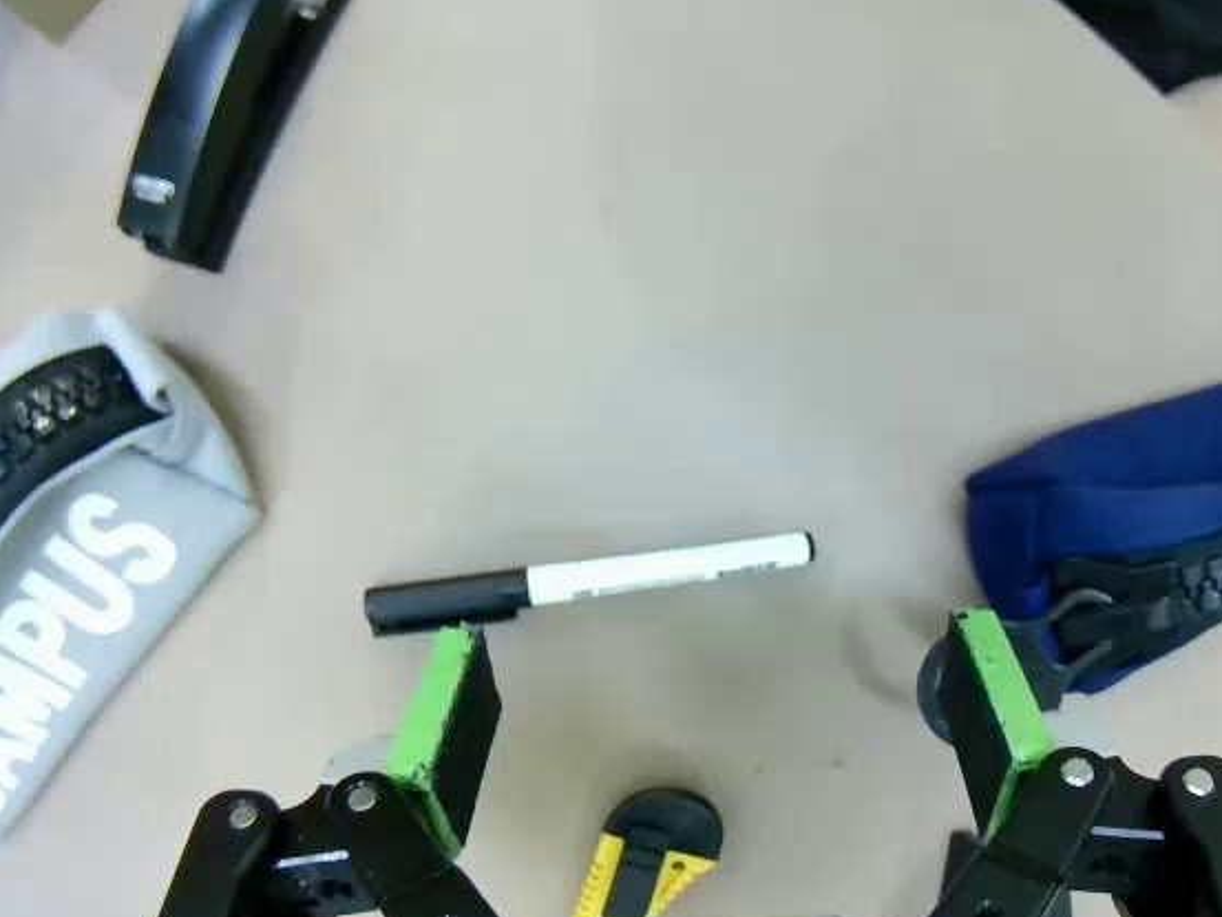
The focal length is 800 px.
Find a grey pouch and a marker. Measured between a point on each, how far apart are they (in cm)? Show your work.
Grey pouch: pixel (107, 491), depth ≈ 18.3 cm
Marker: pixel (471, 597), depth ≈ 22.8 cm
Gap in the image plane ≈ 10.2 cm
Depth gap = 22.8 − 18.3 = 4.5 cm
Straight-line distance = √(gap in the image plane² + depth gap²) = √(10.2² + 4.5²) = 11.1 cm
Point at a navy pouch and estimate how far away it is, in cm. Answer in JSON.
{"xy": [1172, 509], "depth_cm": 18.0}
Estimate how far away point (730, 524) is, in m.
0.250
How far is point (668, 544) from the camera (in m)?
0.248
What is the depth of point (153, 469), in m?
0.190
